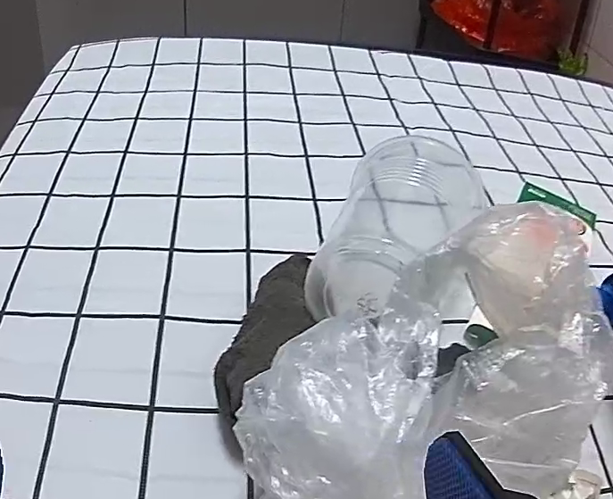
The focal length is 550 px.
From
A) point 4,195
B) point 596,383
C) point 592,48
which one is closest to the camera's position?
point 596,383

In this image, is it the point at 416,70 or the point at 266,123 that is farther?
the point at 416,70

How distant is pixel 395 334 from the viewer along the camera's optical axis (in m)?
0.146

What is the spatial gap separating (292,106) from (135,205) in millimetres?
163

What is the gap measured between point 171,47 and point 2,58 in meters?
0.694

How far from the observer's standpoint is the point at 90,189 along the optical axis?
0.305 metres

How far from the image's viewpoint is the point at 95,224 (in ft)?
0.928

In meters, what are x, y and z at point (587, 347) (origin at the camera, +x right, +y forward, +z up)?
(0.078, 0.135, -0.025)

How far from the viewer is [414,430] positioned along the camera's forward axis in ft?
0.444

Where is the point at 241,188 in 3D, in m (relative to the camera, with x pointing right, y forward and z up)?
(-0.038, 0.321, 0.036)

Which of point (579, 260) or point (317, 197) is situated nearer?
point (579, 260)

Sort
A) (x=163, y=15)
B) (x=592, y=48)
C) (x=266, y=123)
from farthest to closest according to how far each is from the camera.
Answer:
(x=163, y=15) > (x=592, y=48) > (x=266, y=123)

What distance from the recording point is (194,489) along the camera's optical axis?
0.180 m

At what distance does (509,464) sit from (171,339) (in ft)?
0.495

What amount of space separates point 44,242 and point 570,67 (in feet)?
3.063

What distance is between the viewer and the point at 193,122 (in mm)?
376

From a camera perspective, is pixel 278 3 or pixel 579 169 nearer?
pixel 579 169

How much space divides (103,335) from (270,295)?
78 mm

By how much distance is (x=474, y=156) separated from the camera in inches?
15.09

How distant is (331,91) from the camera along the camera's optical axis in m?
0.434

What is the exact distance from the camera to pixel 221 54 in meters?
0.460

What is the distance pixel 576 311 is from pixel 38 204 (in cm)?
27.9

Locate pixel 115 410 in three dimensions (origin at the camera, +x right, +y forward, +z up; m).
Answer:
(-0.074, 0.199, -0.063)
